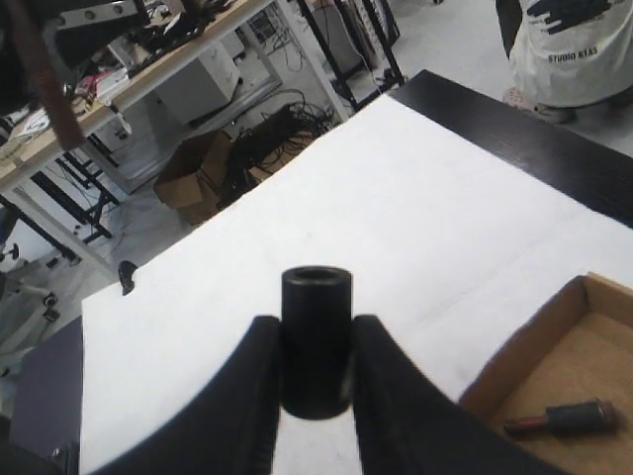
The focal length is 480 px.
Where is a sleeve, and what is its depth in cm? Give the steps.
Position in the image: (316, 298)
Opposite edges: (316, 266), (316, 420)
Size in pixels = 420 − 266 = 154 px
True size ≈ 3.5 cm
Distance from the camera = focal length × true size ÷ size in pixels = 480 × 3.5 ÷ 154 = 10.9 cm
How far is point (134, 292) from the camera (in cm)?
74.2
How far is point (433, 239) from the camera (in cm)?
52.9
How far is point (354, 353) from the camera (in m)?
0.11
